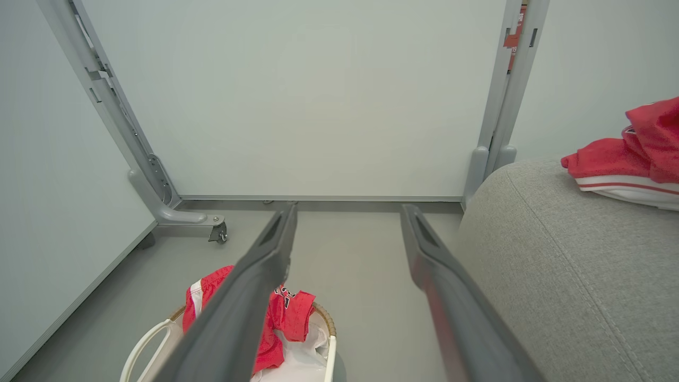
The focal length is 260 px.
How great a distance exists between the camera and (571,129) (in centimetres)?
62.3

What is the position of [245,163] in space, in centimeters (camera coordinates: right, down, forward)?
(-28.5, -8.1, 79.9)

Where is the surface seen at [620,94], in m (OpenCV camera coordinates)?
(0.643, -0.217, 0.564)

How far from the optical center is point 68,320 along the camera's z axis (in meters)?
0.627

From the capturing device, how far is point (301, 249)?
75.3cm

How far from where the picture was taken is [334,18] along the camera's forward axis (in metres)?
0.562

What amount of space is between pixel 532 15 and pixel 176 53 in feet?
2.670

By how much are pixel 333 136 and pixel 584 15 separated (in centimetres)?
59.3

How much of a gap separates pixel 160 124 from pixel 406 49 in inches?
28.02

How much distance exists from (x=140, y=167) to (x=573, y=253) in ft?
3.119

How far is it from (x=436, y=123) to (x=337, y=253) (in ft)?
1.422

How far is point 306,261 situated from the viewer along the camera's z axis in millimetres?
713

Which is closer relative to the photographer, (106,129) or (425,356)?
(425,356)

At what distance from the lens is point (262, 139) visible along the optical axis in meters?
0.747

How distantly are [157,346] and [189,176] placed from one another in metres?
0.499

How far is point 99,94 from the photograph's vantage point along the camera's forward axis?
0.630m

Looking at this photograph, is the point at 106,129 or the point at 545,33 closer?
the point at 545,33

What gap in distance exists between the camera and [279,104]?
2.242 ft

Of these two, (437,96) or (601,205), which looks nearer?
(601,205)

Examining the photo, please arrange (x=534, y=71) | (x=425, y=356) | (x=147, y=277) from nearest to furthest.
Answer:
(x=425, y=356) < (x=534, y=71) < (x=147, y=277)

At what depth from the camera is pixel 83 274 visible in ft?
1.926

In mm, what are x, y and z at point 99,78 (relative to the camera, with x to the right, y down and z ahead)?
(-618, -286, 646)

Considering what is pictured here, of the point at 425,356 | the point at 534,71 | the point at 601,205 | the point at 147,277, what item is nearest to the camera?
the point at 601,205
